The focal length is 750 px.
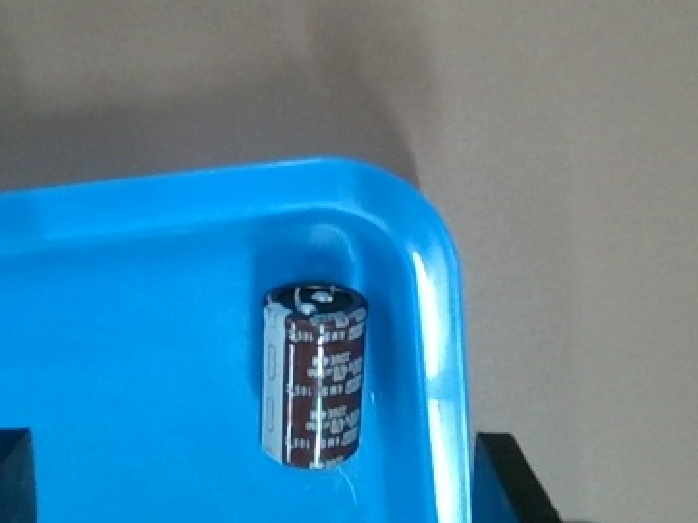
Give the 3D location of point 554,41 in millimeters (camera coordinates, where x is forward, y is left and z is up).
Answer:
(213, -59, 63)

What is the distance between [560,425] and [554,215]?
2.85 inches

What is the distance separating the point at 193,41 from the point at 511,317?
0.13m

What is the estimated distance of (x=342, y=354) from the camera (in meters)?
0.21

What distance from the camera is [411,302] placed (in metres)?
0.20

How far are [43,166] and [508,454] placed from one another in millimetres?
149

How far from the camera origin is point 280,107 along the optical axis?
0.21 meters

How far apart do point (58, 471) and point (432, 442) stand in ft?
0.40

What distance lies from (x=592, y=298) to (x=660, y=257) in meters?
0.02

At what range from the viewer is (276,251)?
0.22 meters

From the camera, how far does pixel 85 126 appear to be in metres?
0.21

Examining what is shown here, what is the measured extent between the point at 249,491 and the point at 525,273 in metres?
0.11

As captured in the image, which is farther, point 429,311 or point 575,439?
point 575,439

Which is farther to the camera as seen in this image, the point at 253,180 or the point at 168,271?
the point at 168,271

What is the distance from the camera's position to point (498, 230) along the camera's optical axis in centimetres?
23.1

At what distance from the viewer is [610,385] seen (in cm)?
25.2

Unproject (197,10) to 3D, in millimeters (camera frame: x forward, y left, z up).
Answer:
(200, 42, 70)

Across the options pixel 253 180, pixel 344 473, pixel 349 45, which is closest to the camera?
pixel 253 180

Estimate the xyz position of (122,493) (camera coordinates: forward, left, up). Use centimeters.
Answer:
(24.7, 7.4, -7.5)

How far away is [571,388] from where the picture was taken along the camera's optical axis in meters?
0.25

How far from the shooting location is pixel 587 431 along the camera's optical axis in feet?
0.84

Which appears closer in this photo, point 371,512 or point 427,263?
point 427,263

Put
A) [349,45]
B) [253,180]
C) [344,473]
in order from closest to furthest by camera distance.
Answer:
[253,180], [349,45], [344,473]
